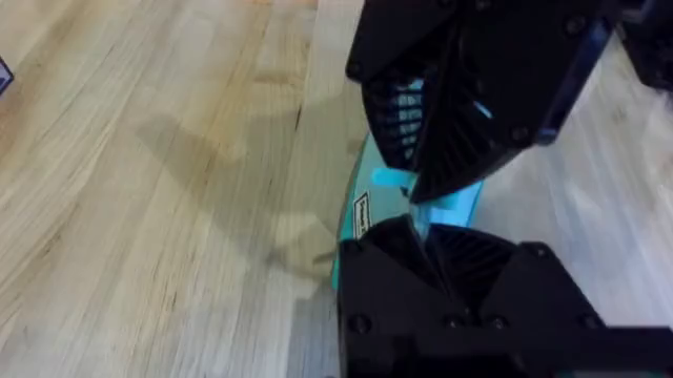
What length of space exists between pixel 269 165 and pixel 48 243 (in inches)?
6.09

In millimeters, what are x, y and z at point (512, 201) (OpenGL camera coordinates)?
(150, -7, -322)

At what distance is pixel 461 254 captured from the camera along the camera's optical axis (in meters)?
0.163

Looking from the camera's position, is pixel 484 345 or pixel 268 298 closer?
pixel 484 345

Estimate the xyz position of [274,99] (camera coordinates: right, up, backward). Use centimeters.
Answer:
(-5.2, 8.3, -33.7)

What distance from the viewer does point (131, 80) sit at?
0.324m

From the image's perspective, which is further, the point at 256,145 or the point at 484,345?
the point at 256,145

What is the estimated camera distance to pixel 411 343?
109 mm

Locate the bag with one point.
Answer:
(370, 179)

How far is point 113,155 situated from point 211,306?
5.48 inches

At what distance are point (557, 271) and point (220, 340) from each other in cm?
19.0

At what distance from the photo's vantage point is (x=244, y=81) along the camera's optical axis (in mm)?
342

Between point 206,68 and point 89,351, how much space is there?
23.7 centimetres

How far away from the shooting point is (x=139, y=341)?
0.229 m

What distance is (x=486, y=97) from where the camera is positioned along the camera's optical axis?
131mm

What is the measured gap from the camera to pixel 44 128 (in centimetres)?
29.0

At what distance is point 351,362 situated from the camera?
0.113 m
